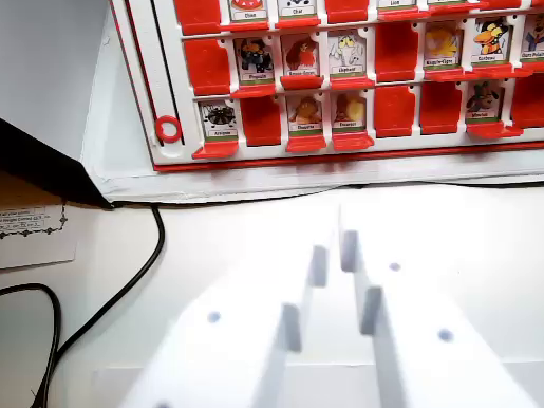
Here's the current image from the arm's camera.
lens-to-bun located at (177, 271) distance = bun not visible
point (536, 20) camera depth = 22.3 cm
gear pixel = not in this picture
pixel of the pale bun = pale bun not visible
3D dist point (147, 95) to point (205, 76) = 4.6 cm
